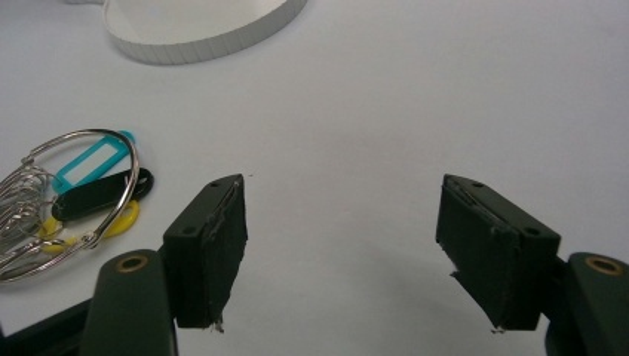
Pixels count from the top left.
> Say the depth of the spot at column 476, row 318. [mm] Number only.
116
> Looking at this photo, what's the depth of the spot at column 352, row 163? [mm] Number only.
161
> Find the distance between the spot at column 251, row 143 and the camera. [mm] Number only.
176
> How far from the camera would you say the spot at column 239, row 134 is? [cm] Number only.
18.1
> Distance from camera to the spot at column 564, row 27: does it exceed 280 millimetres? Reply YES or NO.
NO.
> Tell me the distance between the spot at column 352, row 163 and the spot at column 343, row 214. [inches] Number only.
1.1
